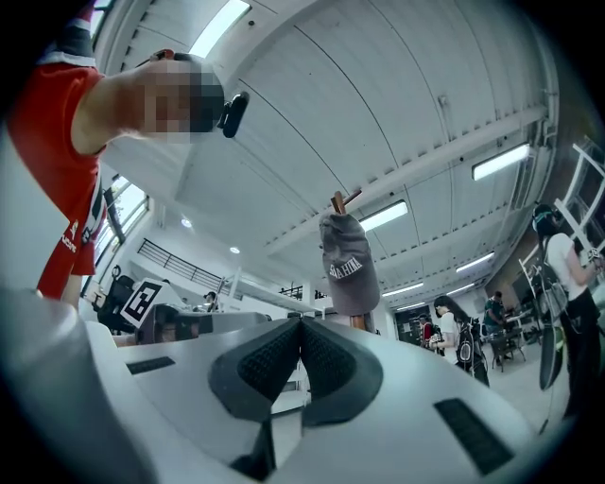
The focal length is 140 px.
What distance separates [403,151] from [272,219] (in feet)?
6.697

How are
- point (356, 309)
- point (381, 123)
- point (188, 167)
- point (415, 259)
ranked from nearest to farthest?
point (356, 309)
point (381, 123)
point (188, 167)
point (415, 259)

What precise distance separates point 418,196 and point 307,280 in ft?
9.626

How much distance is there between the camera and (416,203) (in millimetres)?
1749

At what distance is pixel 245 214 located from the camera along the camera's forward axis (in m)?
2.234

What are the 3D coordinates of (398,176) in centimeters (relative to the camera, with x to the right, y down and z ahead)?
(113.2, -76.4, 141.5)

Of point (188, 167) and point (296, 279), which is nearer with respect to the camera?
point (188, 167)

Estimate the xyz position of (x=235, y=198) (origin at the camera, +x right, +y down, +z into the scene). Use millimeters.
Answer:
(-1008, -636, 2000)

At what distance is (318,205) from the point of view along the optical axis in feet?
6.590

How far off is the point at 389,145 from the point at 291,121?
1.073 metres

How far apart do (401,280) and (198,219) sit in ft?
17.600

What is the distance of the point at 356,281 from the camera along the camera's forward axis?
29.8 centimetres

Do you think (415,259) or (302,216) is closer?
(302,216)

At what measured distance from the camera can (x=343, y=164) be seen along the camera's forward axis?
1.506 m

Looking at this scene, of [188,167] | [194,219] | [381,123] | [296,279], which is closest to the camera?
[381,123]

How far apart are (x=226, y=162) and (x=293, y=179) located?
0.888 metres

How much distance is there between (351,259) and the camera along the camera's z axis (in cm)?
29.7

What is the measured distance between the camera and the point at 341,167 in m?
1.536

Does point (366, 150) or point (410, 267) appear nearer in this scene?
point (366, 150)

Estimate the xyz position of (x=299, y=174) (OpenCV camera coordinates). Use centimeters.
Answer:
(-4.1, -81.6, 165.4)

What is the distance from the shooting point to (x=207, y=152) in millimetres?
1427

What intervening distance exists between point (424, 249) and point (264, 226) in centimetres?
326.9

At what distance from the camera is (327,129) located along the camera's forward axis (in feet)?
4.010
